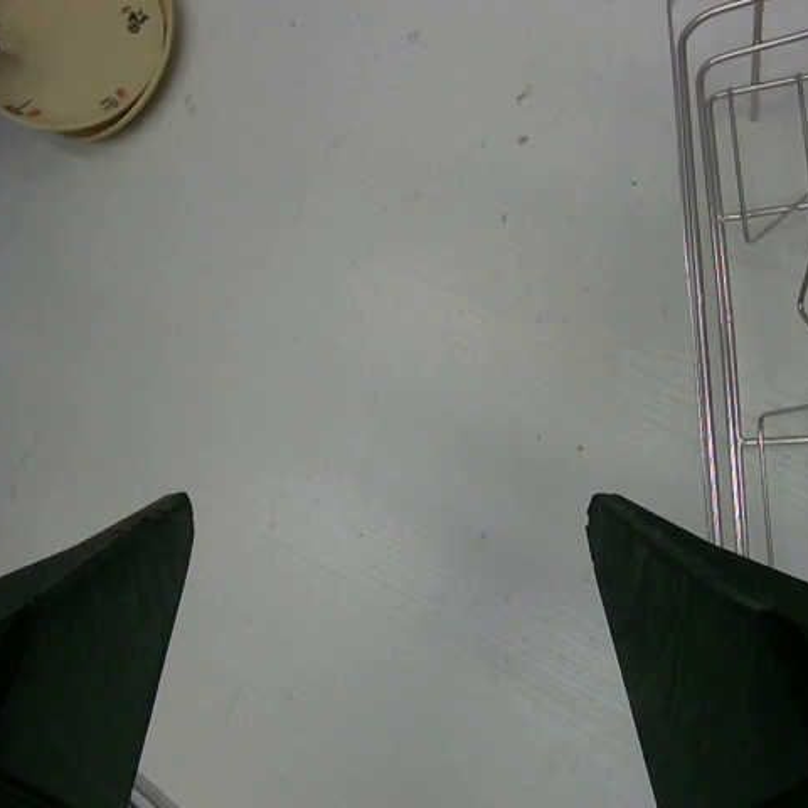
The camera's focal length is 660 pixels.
Ignoring sideways offset, the dish rack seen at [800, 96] is ahead of the fingertips along the gripper's axis by 249 millimetres.
Measured against the claw, the dish rack lies right.
